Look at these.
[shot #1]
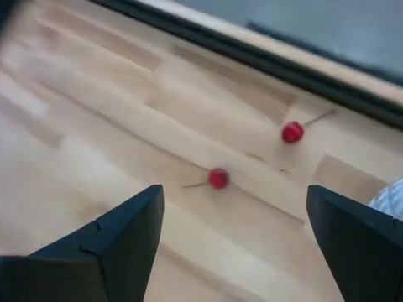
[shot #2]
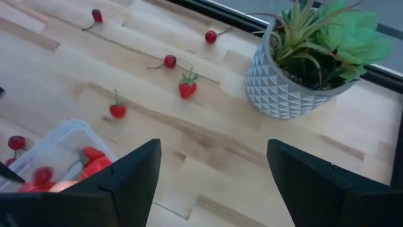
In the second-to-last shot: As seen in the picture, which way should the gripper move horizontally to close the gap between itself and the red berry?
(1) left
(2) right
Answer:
(2)
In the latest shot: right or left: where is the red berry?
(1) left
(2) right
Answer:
(1)
